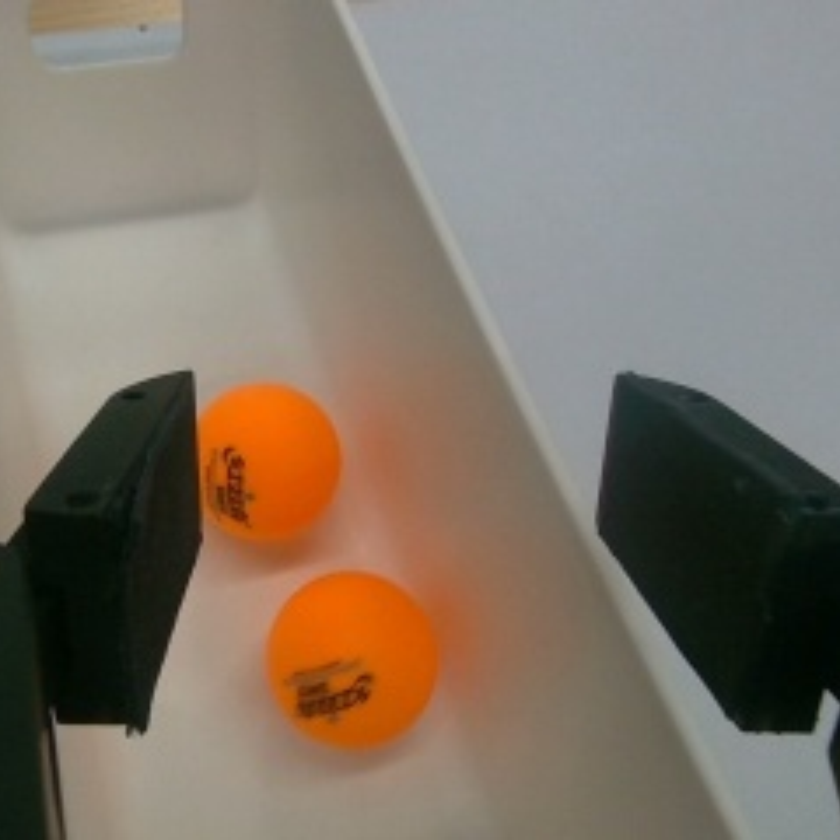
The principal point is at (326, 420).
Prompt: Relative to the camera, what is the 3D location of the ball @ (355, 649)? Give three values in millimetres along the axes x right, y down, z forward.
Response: (7, 52, 172)

